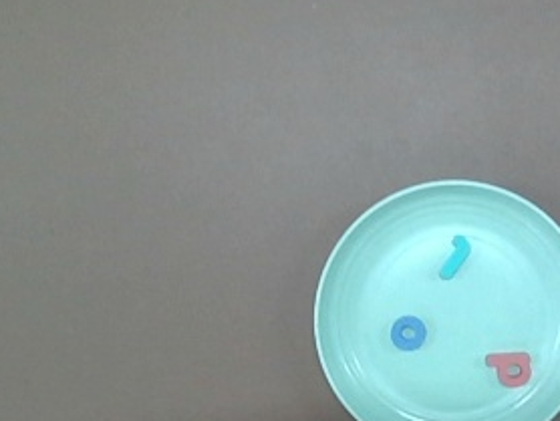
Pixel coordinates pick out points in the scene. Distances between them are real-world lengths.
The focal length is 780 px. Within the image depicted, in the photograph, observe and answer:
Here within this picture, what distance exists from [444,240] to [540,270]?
7.2 cm

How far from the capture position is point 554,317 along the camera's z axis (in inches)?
20.90

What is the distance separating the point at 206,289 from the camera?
58.5cm

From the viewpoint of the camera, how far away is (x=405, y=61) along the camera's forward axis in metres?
0.566

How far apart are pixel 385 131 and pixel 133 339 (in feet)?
0.784

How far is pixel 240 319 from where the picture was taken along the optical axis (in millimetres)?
581

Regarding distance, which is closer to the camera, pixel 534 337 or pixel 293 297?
pixel 534 337

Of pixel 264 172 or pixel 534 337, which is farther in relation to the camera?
pixel 264 172

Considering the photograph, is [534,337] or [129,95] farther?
[129,95]

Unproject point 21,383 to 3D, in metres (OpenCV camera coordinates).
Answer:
(-0.190, 0.130, 0.607)

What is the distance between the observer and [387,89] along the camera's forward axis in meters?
0.567

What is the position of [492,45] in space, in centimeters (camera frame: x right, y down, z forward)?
(15.1, -11.8, 55.6)

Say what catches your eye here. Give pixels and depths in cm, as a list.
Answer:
- green plate (520, 260): 54.0 cm

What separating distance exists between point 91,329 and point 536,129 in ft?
1.168

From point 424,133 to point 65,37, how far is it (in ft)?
0.868

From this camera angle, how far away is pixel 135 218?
0.595 m

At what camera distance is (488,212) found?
53.9 centimetres

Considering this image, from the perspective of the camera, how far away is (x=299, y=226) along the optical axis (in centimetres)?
57.5
